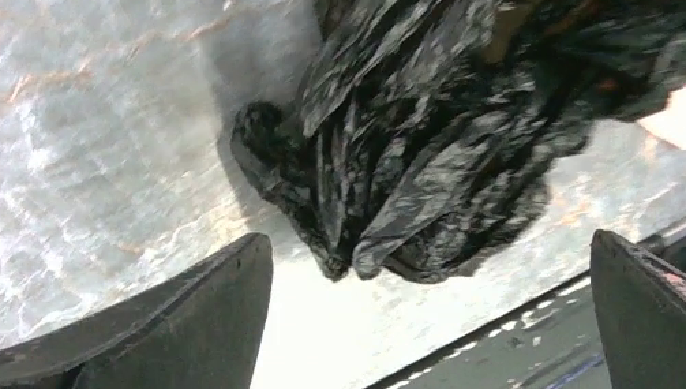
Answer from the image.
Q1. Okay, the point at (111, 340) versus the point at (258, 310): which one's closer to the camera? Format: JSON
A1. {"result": "point at (111, 340)"}

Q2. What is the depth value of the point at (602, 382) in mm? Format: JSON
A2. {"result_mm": 411}

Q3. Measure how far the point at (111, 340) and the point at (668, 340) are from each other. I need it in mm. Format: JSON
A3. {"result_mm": 86}

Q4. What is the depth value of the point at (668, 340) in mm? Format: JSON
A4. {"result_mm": 92}

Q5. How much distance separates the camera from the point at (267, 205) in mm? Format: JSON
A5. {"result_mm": 300}

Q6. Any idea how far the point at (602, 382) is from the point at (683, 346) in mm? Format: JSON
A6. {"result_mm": 370}

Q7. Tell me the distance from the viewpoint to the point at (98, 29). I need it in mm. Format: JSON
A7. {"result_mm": 263}

